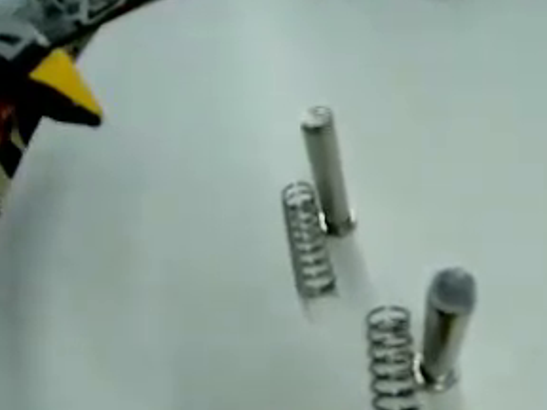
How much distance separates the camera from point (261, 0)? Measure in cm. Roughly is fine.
44
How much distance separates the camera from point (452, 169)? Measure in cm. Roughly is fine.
18
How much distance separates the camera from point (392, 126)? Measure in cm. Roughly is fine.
21
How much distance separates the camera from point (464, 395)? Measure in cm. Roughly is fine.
11
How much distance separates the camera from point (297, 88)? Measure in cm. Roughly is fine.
26
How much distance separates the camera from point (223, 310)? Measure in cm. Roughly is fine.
16
